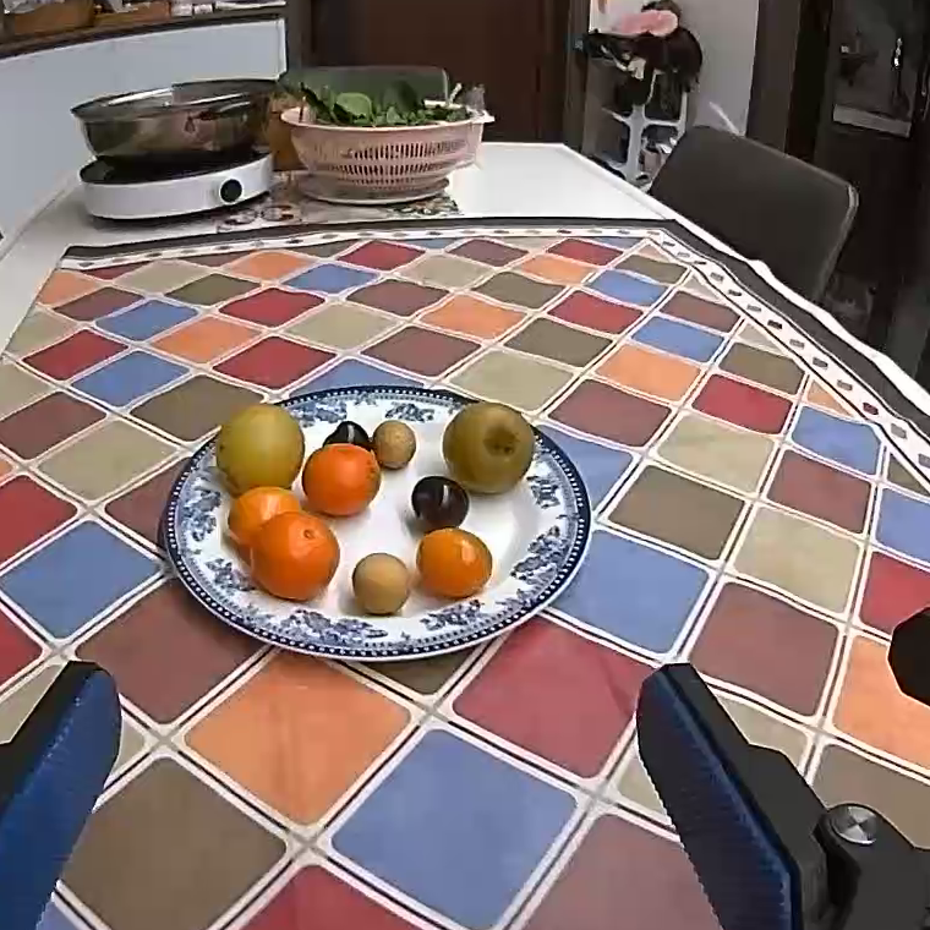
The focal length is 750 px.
Centring the yellow-green round fruit at [261, 448] horizontally in the photo means moving it to the right.
Which way the blue-and-white plate at [532, 530] moves to reach the yellow-green round fruit at [261, 448], left or right in the image: left.
The blue-and-white plate at [532, 530] reaches the large round orange at [295, 553] after moving, by the camera's directions, 11.3 centimeters left, 0.6 centimeters down and 4.4 centimeters back.
